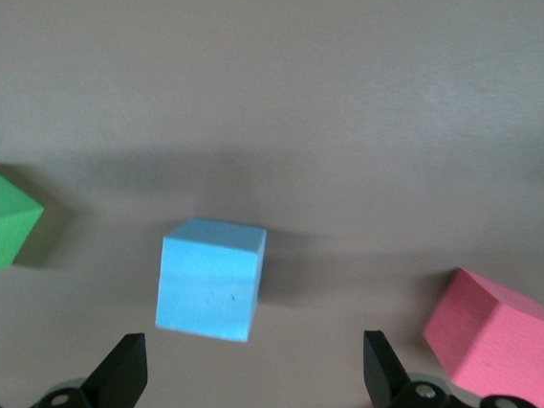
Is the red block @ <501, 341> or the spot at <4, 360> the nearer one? It's the red block @ <501, 341>.
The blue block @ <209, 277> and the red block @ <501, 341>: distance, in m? Looks like 0.181 metres.
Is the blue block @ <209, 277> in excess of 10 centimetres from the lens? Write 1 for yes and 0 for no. 1
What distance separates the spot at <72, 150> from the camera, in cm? Somewhere near 28.2 centimetres.
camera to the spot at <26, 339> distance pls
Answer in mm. Approximately 311 millimetres.
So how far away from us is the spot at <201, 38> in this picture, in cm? 26.1 centimetres, roughly.
